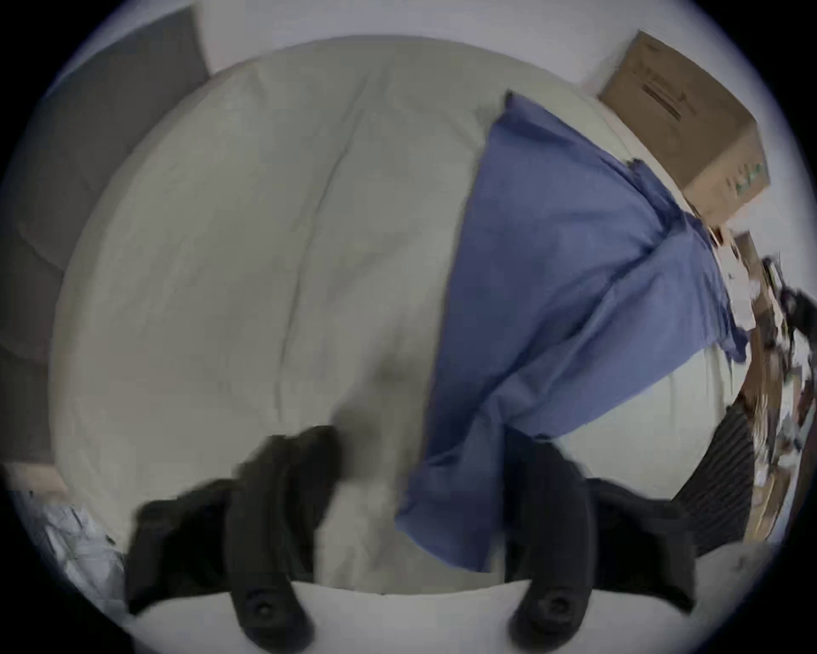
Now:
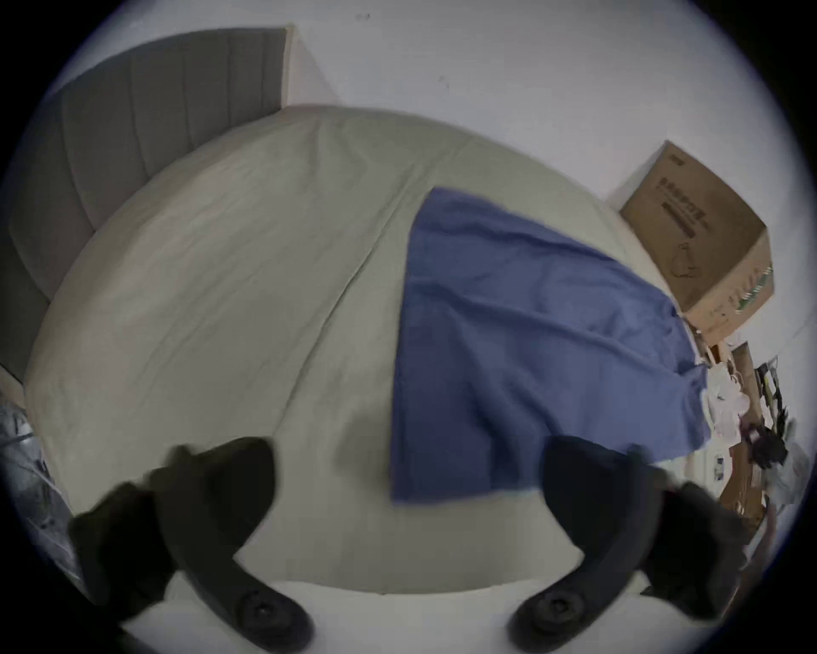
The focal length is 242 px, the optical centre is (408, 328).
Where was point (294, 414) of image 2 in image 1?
[297, 306]
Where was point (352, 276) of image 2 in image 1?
[329, 152]
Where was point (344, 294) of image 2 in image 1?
[324, 169]
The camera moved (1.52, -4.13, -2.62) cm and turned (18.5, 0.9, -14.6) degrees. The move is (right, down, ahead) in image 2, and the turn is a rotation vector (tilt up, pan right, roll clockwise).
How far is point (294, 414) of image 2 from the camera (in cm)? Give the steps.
Match in image 1: (297, 306)
Lens distortion: too large to triangulate
Depth ≈ 12.9 cm
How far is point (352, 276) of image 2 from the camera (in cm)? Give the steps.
Match in image 1: (329, 152)
Lens distortion: too large to triangulate
Depth ≈ 19.1 cm
